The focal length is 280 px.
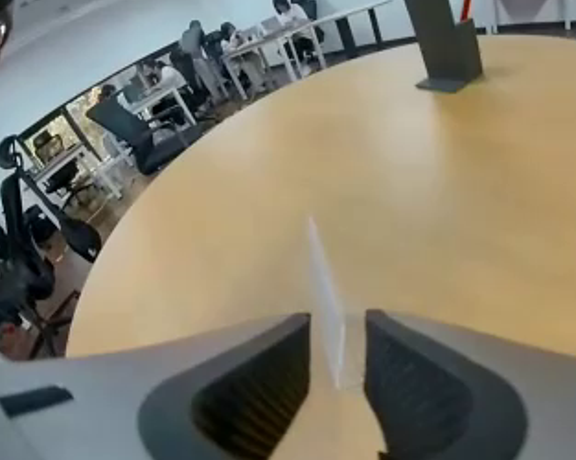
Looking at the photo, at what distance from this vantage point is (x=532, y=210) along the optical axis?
166 millimetres

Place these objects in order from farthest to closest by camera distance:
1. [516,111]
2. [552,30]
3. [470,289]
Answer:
1. [552,30]
2. [516,111]
3. [470,289]

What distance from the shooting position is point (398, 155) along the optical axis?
29.1 centimetres

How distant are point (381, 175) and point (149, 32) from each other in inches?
242.20

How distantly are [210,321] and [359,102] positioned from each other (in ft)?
1.345

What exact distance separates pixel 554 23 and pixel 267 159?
13.058 feet

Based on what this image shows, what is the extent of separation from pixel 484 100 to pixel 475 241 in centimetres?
24.9

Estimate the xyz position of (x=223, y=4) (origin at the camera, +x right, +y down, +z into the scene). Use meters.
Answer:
(-1.463, -4.359, 4.392)

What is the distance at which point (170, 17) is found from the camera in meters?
4.429

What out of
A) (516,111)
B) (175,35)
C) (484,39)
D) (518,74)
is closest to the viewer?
(516,111)

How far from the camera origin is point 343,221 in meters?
0.260

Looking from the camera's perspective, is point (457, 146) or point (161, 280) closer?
point (457, 146)

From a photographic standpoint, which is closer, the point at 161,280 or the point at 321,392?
the point at 321,392

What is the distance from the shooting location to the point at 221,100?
189.86 inches

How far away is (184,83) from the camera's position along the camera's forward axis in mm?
3300

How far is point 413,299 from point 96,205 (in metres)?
4.333

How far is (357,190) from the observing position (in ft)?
0.921

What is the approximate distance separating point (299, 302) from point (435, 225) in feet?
0.413

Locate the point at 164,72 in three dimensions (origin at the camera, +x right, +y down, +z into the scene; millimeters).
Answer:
(-1674, -1952, 3146)

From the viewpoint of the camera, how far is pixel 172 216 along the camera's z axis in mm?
430

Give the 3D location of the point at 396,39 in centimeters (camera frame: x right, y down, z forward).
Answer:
(151.2, -272.0, 316.3)

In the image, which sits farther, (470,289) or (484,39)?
(484,39)

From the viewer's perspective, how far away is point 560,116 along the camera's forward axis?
8.05 inches
